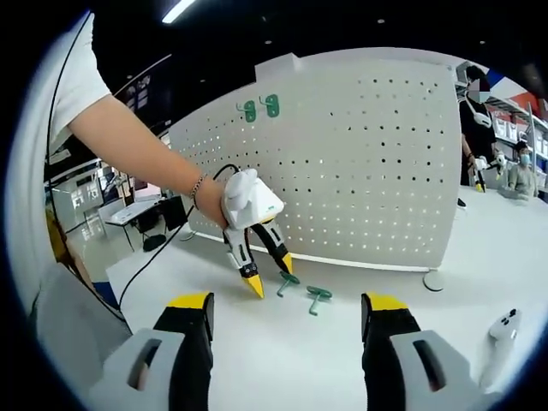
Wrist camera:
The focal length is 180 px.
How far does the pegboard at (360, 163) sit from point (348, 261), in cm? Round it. 19 cm
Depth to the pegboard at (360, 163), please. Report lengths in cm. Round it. 26 cm
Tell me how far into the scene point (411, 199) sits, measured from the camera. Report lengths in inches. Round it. 9 in
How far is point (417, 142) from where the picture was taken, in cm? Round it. 20 cm
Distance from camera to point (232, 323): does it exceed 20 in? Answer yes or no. no
